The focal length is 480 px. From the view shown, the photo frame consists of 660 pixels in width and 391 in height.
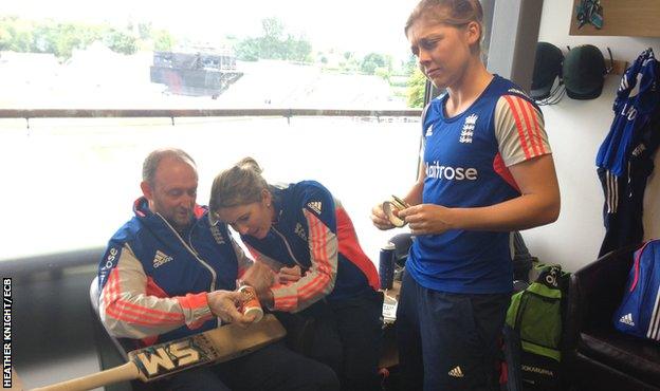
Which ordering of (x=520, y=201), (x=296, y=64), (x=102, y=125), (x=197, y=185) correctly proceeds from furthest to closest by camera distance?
1. (x=296, y=64)
2. (x=102, y=125)
3. (x=197, y=185)
4. (x=520, y=201)

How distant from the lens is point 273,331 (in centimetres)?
153

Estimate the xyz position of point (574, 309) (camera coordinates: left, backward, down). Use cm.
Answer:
(-103, -203, 48)

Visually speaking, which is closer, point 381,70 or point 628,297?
point 628,297

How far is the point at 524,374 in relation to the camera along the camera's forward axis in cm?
209

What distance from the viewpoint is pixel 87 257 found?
1784mm

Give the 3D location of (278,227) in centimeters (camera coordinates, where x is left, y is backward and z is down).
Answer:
(17, -162, 11)

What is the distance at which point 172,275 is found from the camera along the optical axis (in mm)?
1529

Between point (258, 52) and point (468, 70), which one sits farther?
point (258, 52)

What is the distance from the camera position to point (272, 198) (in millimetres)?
1615

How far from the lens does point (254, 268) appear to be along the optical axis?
5.15 ft

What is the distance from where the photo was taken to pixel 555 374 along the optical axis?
6.84ft

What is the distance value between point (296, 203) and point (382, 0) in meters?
1.37

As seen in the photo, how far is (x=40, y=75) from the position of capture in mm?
1760

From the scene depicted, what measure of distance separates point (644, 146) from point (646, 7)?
63 cm

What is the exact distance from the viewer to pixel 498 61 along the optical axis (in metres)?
2.03

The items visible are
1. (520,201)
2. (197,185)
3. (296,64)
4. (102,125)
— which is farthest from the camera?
(296,64)

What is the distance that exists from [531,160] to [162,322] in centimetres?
107

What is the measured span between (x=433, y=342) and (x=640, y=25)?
1.92 meters

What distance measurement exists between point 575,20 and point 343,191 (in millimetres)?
1446

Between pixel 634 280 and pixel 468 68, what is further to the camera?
pixel 634 280

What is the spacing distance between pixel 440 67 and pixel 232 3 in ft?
4.04

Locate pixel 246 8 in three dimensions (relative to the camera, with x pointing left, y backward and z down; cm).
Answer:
(36, -209, -81)
